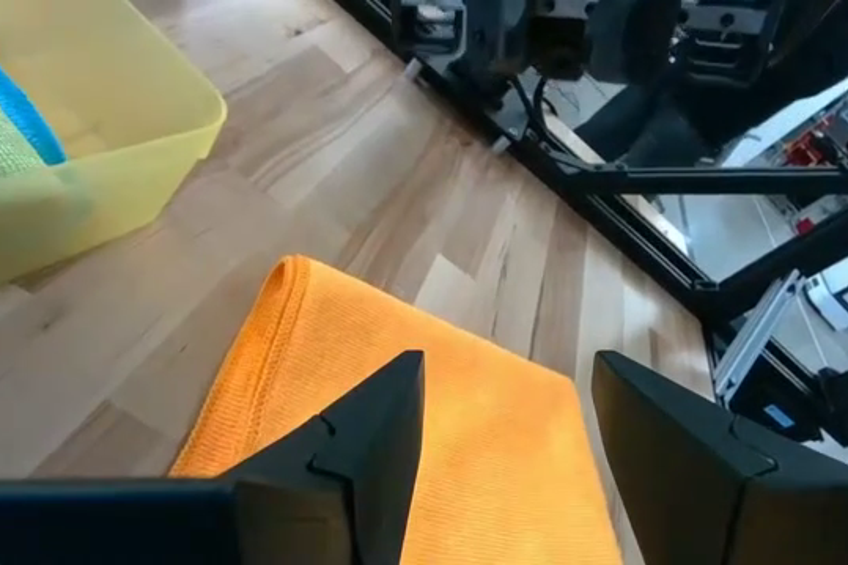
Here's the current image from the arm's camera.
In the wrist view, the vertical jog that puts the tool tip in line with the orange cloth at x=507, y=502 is fourteen centimetres down.
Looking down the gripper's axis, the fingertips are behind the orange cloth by twelve centimetres.
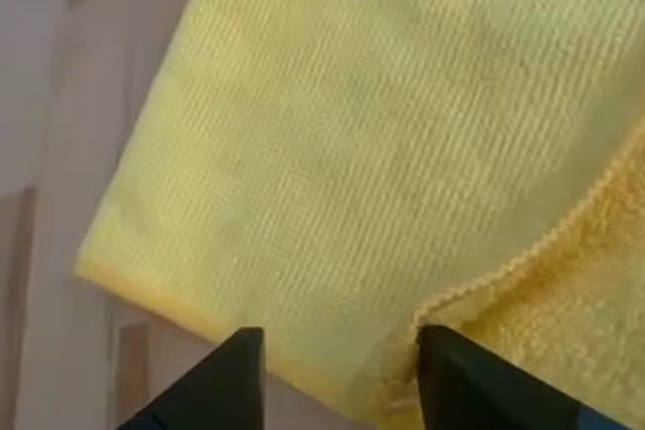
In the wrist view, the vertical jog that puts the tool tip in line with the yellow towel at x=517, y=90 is four centimetres up.
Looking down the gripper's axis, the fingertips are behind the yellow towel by four centimetres.
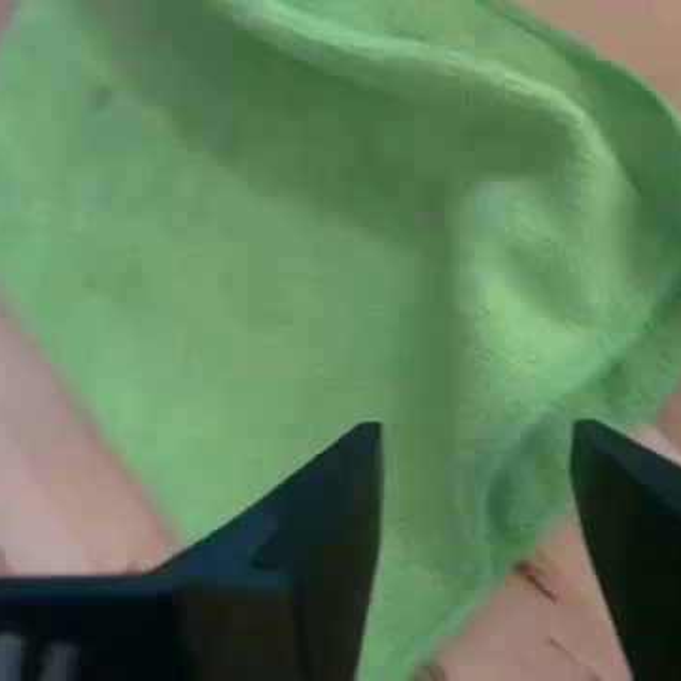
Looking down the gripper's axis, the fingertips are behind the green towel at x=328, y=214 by ten centimetres.
